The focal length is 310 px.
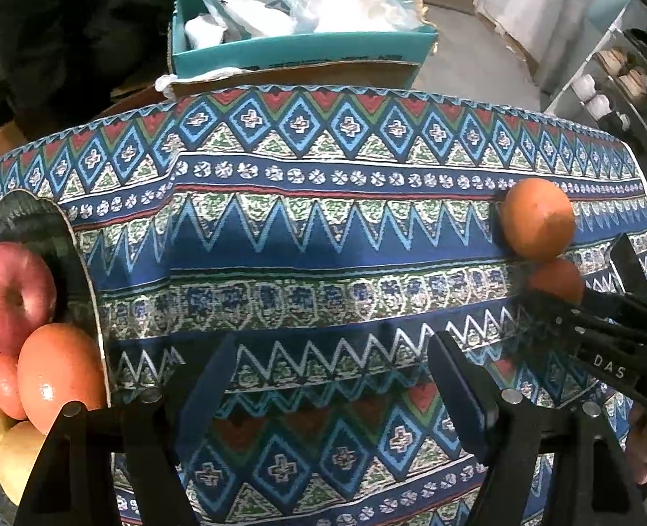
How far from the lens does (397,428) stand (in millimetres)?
154

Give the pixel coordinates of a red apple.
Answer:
[9,294]

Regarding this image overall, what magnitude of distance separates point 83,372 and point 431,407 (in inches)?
7.59

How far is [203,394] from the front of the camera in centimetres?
8.1

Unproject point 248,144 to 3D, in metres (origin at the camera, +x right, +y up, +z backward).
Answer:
(-0.048, 0.075, -0.180)

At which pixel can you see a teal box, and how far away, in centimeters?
[301,51], 29.9 centimeters

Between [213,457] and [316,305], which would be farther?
[316,305]

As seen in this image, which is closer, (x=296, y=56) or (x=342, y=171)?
(x=342, y=171)

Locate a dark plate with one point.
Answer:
[34, 214]

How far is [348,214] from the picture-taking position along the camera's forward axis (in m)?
0.190

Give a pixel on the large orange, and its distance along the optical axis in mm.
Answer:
(536, 220), 170 mm

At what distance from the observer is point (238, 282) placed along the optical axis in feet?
0.506

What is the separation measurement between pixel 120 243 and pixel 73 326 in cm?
7.0

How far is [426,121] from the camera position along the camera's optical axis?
217 mm

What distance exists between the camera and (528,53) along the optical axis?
101.8cm

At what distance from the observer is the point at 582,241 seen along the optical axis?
0.756 feet

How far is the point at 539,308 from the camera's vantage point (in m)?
0.171

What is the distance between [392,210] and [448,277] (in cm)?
6.0

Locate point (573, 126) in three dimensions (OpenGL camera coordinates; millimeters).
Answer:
(309, 166, -254)

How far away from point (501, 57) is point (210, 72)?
4.584 ft

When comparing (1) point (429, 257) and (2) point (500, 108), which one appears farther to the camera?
(2) point (500, 108)
